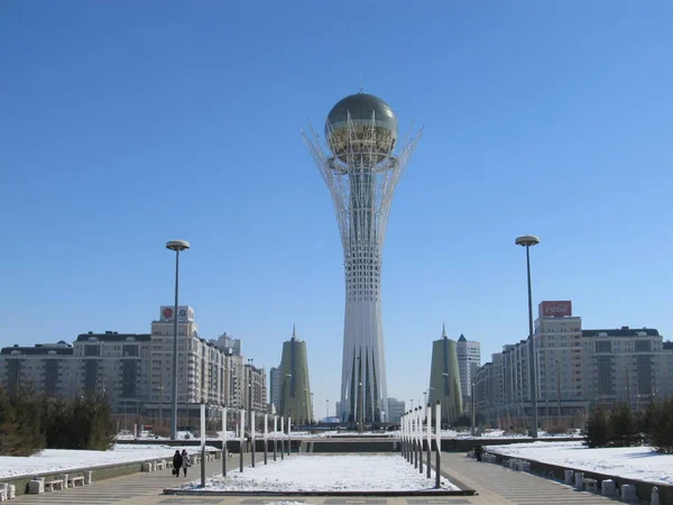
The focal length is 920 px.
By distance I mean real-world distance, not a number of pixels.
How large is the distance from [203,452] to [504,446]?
26.7 metres

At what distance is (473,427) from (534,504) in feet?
144

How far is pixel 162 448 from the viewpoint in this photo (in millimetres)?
43188

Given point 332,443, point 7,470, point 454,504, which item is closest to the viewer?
point 454,504

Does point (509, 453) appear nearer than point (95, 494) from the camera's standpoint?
No

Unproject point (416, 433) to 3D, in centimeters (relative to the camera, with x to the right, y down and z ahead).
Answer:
(286, 646, 3281)

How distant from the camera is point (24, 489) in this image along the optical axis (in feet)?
71.3

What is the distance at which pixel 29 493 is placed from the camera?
21875mm

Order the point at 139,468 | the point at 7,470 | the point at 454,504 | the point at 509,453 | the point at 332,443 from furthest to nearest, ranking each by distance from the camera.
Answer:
the point at 332,443
the point at 509,453
the point at 139,468
the point at 7,470
the point at 454,504

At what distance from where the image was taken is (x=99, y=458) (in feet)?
106

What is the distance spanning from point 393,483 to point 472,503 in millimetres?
4497

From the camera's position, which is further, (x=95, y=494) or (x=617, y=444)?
(x=617, y=444)

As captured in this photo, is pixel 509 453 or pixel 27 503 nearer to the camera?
pixel 27 503

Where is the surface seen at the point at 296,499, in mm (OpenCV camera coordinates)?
(-867, 5387, 20047)

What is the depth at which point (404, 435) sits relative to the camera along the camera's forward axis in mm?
43750

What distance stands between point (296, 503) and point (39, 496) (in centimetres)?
723

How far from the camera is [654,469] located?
23.4 meters

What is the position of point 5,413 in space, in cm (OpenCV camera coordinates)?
(-1148, 557, 3188)

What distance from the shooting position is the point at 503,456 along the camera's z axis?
36.1m

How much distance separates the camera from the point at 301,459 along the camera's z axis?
1560 inches

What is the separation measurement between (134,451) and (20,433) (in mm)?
7518

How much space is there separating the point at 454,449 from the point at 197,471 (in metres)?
23.4

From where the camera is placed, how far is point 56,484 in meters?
23.2
